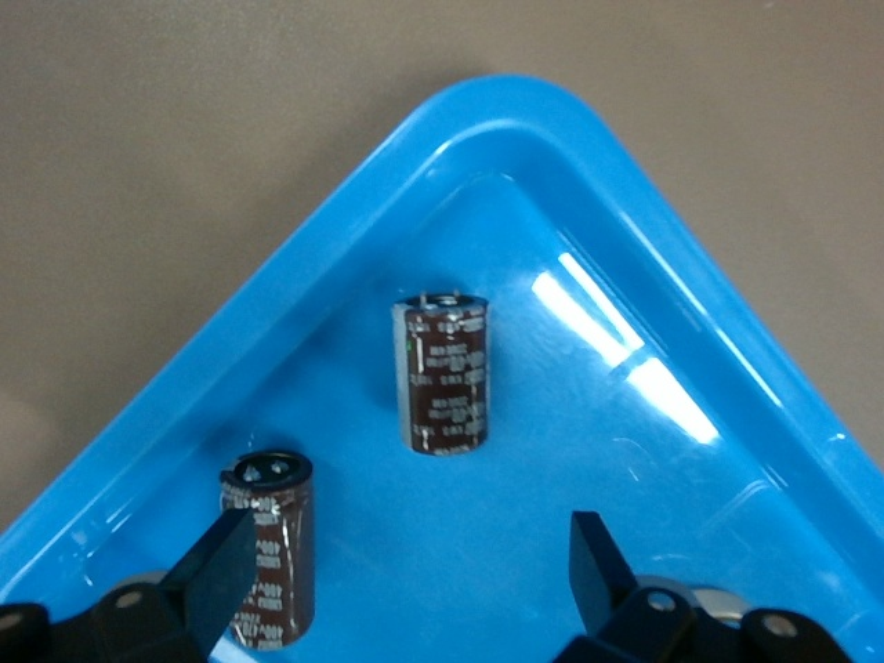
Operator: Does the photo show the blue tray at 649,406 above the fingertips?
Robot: Yes.
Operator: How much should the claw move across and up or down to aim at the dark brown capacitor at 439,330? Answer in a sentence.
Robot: Move 0.8 centimetres to the right and 6.5 centimetres up to align with the dark brown capacitor at 439,330.
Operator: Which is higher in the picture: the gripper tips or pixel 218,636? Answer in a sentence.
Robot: The gripper tips are higher in the picture.
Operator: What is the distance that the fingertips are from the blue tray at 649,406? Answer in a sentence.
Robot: The blue tray at 649,406 is 9.8 centimetres away.
